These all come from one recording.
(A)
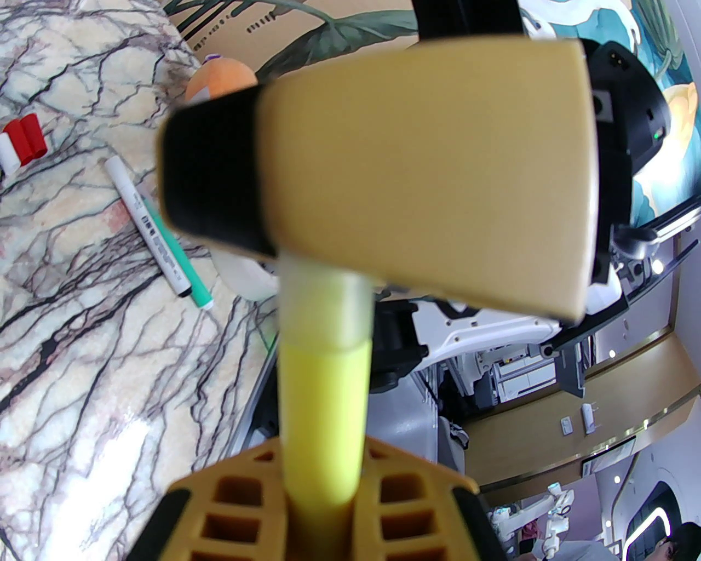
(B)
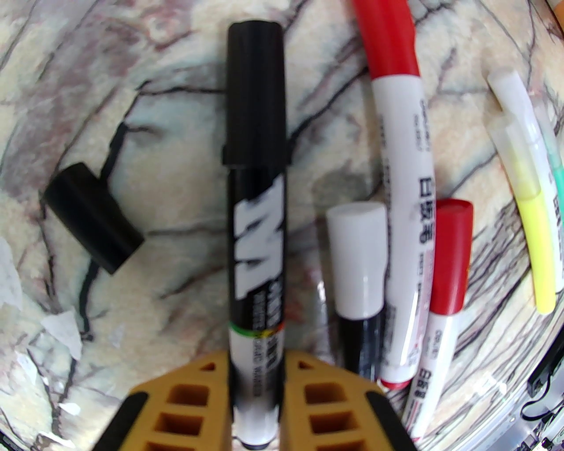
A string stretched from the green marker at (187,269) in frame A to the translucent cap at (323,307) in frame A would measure 0.29 meters.
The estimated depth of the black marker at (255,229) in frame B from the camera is 0.07 meters.
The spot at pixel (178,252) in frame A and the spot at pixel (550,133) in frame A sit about 0.32 meters from each other.
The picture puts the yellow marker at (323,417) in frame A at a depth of 0.05 meters.
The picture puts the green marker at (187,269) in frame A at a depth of 0.31 meters.
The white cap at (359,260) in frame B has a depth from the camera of 0.07 meters.
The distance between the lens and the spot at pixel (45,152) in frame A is 0.21 meters.
